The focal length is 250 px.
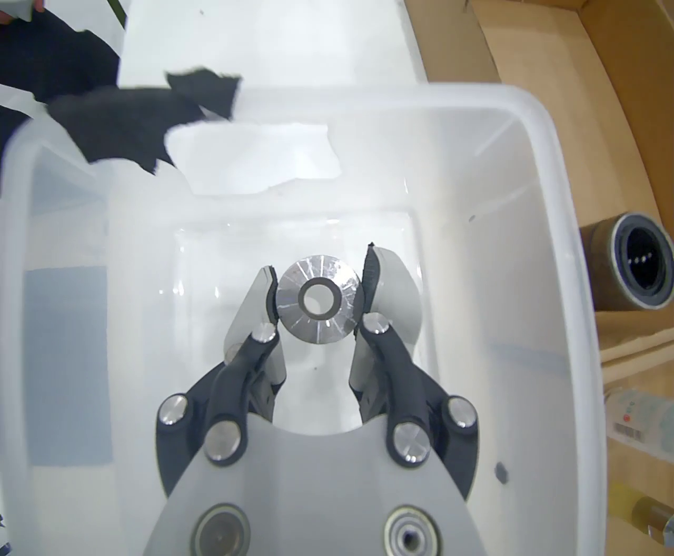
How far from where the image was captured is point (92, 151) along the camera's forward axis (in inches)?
3.78

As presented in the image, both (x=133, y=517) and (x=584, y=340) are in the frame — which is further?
(x=133, y=517)

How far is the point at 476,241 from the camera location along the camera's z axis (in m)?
0.127

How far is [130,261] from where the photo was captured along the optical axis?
16.4 centimetres

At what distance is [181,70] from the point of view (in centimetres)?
19.2

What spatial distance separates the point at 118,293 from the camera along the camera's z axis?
0.528 ft

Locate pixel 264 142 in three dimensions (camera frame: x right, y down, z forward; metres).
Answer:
(-0.027, -0.051, 0.103)

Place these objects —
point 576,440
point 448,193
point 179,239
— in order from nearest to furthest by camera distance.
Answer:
point 576,440
point 448,193
point 179,239

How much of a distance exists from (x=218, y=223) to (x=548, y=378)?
0.196m

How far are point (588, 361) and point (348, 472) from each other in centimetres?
8.8

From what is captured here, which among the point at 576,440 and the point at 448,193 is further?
the point at 448,193

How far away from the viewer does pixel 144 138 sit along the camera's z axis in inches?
3.73

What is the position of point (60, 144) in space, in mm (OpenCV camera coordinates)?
(-100, -46, 86)

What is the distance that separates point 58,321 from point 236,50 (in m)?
0.240

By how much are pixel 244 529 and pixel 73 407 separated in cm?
18.5

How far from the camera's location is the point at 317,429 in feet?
0.524

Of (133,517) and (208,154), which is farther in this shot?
(133,517)

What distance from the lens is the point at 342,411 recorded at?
16.2 cm

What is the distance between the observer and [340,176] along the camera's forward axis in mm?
136

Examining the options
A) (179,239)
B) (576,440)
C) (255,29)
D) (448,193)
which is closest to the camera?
(576,440)

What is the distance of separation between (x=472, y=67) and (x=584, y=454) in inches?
7.81

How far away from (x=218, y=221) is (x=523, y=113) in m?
0.174

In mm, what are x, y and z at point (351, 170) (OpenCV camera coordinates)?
(11, -50, 131)
